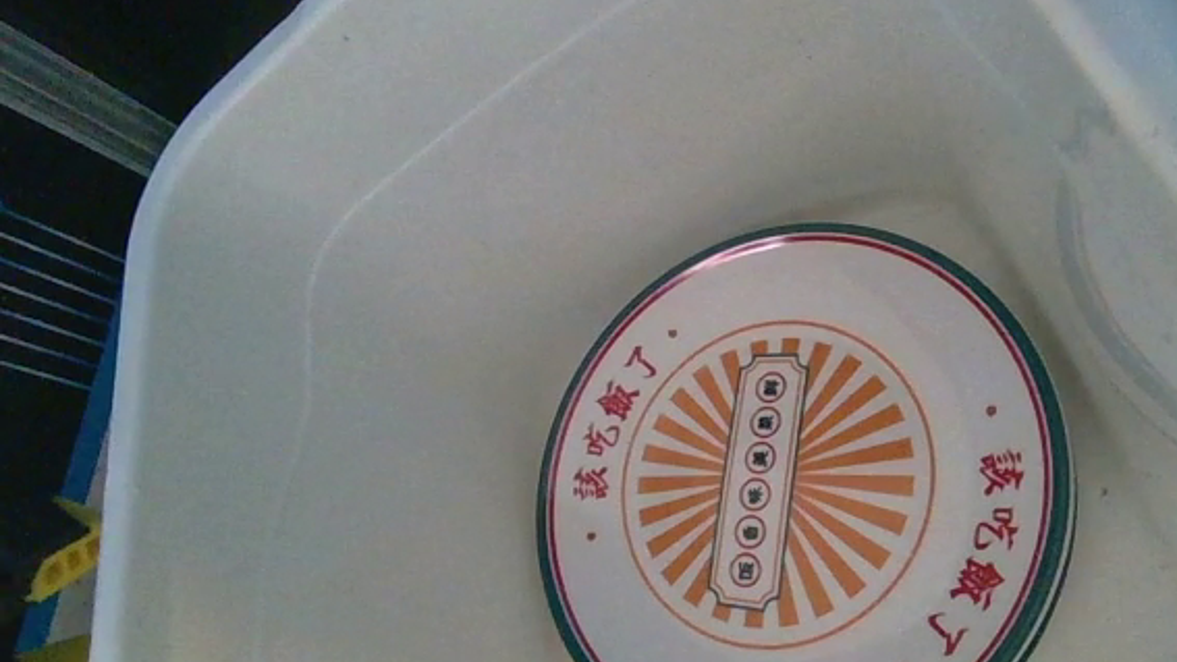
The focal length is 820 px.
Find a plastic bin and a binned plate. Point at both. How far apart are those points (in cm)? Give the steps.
Plastic bin: at (524, 106), depth ~ 24.6 cm
Binned plate: at (810, 480), depth ~ 26.6 cm
Gap across the image ~ 14.6 cm
Depth gap = 26.6 - 24.6 = 2.0 cm
Straight-line distance = sqrt(gap across the image**2 + depth gap**2) = sqrt(14.6**2 + 2.0**2) = 14.7 cm
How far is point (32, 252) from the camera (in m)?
0.607
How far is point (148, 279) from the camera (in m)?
0.219
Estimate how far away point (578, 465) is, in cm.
30.7
